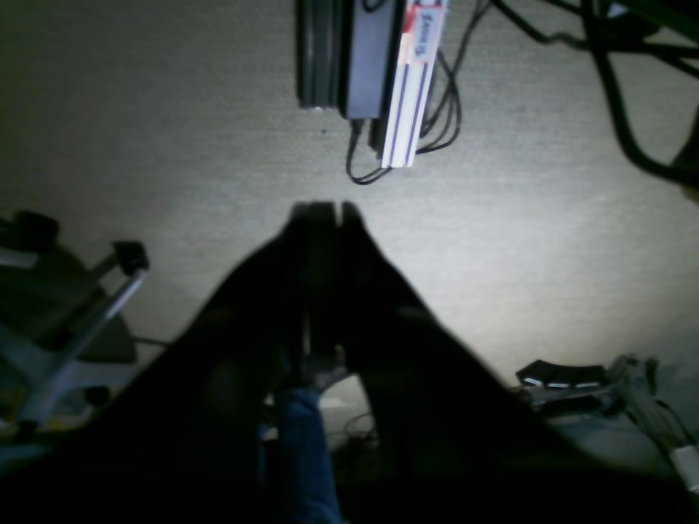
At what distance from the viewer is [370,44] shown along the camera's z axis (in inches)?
22.68

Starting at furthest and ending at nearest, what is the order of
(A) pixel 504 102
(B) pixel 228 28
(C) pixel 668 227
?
(C) pixel 668 227 > (A) pixel 504 102 > (B) pixel 228 28

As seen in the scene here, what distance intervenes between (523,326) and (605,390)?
27.38 inches

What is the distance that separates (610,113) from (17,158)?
1120mm

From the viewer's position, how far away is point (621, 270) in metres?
1.184

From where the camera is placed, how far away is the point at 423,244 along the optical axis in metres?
0.986

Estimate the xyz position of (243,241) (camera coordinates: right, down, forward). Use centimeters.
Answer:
(-24.1, -4.7, 88.1)

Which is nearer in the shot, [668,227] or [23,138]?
[23,138]

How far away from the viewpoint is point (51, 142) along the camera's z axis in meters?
0.660

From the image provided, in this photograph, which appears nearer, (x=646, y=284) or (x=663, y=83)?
(x=663, y=83)

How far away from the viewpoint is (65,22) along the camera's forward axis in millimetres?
548

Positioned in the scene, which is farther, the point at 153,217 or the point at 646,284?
the point at 646,284

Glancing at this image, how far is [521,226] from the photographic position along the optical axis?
39.21 inches

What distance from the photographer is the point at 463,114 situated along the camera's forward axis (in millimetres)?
756

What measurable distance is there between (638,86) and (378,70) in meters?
0.527

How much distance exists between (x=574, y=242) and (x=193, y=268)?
0.968 m

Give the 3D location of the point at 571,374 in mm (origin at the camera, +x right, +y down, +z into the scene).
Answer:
(863, 440, 1592)

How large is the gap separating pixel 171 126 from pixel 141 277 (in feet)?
1.218

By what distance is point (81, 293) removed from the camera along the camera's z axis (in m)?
0.910

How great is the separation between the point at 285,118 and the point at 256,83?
0.248 ft

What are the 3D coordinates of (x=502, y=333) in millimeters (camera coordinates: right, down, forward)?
(506, 239, 1350)

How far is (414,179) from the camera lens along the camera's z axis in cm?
84.3

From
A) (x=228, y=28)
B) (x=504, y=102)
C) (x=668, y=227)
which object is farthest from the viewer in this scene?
(x=668, y=227)
